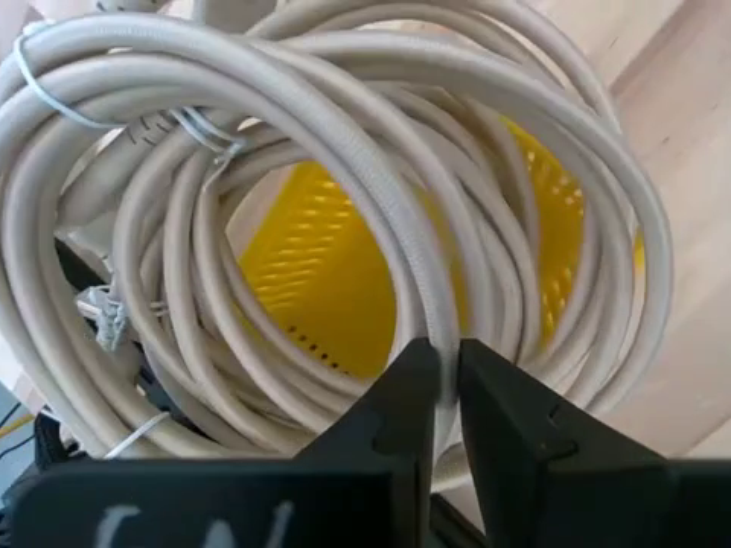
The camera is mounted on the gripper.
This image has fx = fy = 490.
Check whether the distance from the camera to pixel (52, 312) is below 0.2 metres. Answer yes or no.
yes
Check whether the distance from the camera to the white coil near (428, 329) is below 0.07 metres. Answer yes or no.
no
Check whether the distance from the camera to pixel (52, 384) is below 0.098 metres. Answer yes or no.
no
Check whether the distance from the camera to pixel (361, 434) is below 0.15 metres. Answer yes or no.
yes
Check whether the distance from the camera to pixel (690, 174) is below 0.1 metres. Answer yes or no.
no
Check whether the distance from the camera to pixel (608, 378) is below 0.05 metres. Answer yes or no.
no
